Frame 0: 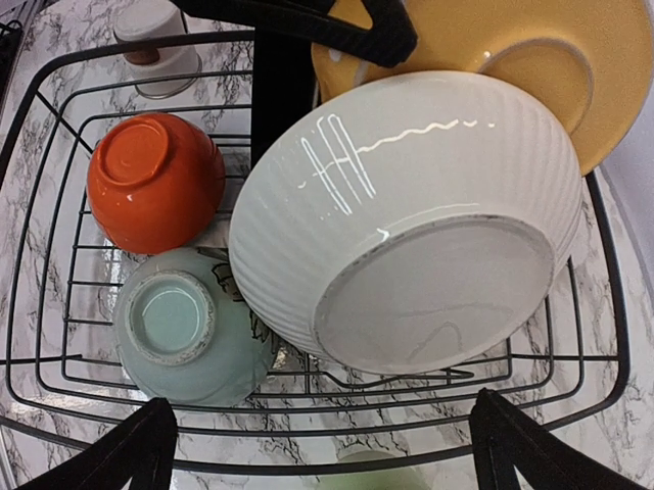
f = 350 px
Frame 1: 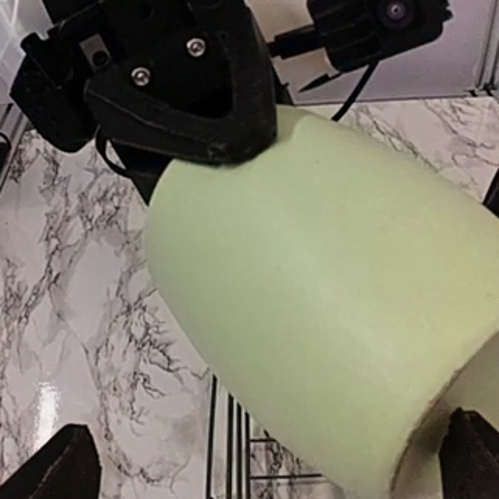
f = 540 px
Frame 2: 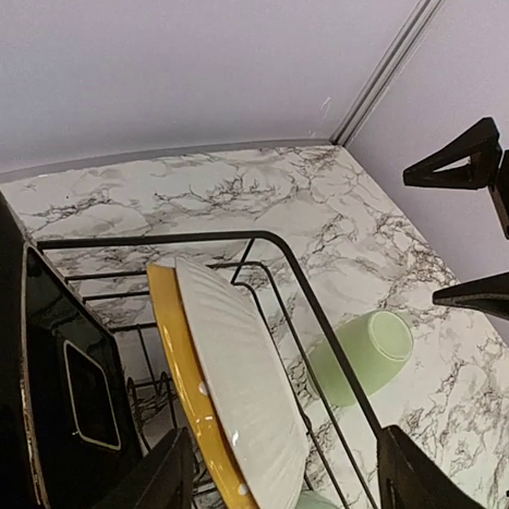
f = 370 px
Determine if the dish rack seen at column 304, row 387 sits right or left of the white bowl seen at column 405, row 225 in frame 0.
left
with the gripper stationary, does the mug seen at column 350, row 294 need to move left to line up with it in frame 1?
Yes.
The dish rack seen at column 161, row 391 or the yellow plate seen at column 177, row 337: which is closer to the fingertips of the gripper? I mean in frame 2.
yellow plate
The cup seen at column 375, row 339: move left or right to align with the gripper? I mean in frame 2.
left
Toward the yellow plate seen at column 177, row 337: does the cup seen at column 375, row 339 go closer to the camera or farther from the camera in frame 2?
closer
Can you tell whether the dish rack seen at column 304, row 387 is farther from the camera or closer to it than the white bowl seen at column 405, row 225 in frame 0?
farther
